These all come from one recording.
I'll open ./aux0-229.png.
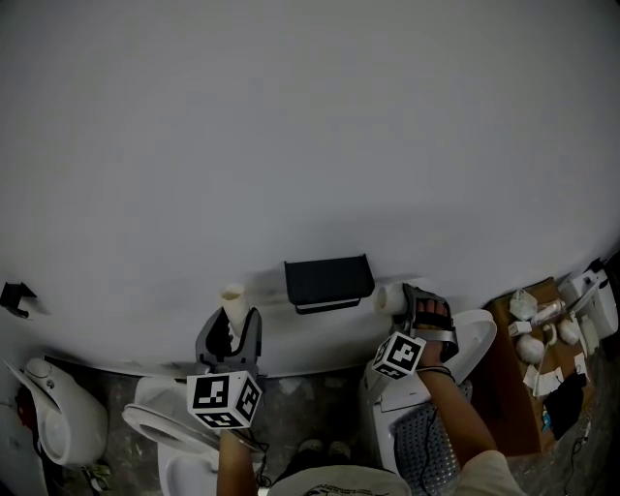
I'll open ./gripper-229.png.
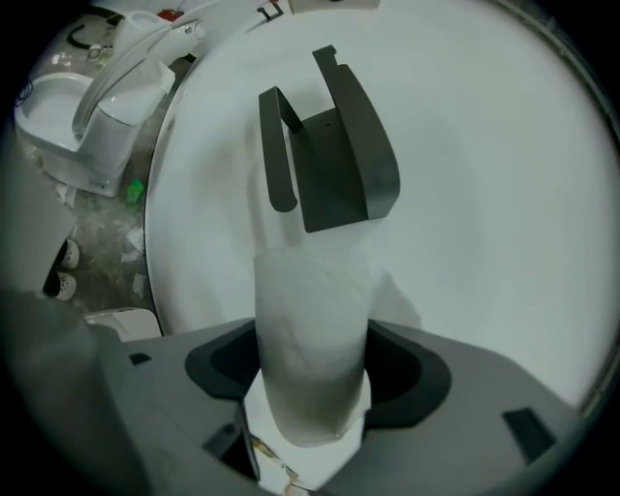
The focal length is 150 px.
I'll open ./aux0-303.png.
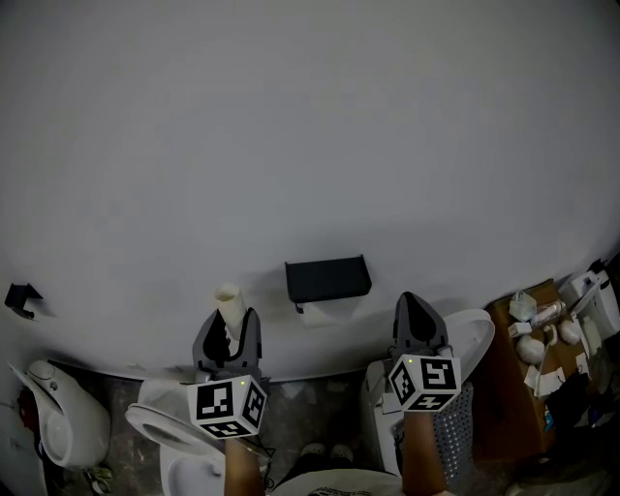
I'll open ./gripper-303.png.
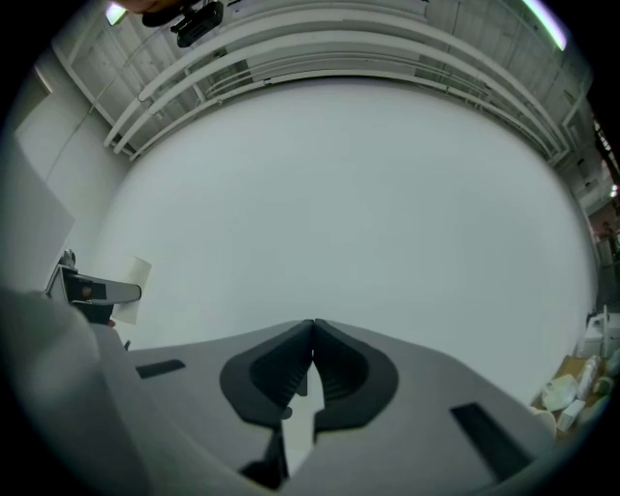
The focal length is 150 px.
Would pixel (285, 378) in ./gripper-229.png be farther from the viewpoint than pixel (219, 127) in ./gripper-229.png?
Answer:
nope
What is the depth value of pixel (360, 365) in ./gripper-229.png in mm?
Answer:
67 mm or so.
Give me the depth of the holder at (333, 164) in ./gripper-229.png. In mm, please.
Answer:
It's about 169 mm away.
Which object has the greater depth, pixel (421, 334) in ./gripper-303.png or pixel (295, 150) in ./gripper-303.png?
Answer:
Pixel (295, 150) in ./gripper-303.png.
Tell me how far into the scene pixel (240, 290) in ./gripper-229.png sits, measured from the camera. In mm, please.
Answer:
Roughly 236 mm.
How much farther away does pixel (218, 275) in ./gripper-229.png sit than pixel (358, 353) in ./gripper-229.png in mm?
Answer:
By about 192 mm.
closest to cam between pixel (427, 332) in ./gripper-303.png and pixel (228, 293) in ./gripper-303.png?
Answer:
That would be pixel (427, 332) in ./gripper-303.png.
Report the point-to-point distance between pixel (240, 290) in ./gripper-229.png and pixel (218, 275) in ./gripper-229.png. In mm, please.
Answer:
About 68 mm.
